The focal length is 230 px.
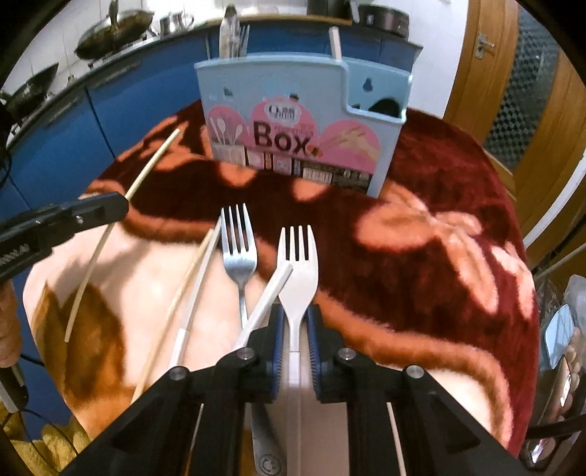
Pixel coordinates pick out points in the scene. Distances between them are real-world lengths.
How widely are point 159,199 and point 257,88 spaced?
0.136 m

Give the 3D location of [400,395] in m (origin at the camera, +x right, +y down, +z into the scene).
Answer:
(0.039, 0.052, 0.063)

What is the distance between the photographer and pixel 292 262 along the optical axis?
0.142m

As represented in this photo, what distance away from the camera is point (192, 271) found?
144 mm

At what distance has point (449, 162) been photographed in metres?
0.223

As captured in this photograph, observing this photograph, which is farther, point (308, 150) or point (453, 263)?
point (308, 150)

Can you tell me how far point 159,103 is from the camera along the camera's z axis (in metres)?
0.469

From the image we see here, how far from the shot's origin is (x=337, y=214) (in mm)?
171

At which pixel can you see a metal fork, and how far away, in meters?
(239, 253), 0.150 meters

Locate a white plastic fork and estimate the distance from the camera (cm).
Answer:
[297,264], 14.1 cm

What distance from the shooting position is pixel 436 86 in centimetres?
86.2

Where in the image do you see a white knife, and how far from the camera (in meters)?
(267, 297), 0.129 meters

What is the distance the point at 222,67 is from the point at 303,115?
0.083m

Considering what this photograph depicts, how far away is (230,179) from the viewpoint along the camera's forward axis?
0.193m

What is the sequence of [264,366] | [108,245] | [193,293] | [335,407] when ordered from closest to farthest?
[264,366] → [335,407] → [193,293] → [108,245]

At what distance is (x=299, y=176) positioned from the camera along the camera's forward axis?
0.198 m

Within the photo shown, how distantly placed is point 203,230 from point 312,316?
107mm

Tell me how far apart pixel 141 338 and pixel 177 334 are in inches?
1.17

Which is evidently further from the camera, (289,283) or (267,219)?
(267,219)

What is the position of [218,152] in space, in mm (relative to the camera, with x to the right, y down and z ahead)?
(-80, -109, 212)

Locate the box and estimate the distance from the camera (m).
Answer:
[300,121], 0.154 m
